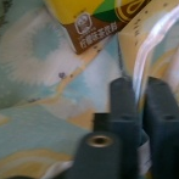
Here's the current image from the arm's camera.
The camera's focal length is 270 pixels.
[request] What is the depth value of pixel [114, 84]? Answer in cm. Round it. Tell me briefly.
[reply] Relative to the camera, pixel [114, 84] sits at a depth of 10cm.
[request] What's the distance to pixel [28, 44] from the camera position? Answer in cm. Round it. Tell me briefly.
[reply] The distance from the camera to pixel [28, 44] is 15cm.
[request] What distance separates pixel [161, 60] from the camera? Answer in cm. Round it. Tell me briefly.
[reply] Along the camera's viewing axis, pixel [161, 60] is 10cm out.
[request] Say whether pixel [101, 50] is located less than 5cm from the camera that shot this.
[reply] No.
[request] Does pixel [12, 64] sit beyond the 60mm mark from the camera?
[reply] Yes.
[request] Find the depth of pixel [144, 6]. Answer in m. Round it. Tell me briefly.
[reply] In this image, the depth of pixel [144, 6] is roughly 0.12m.
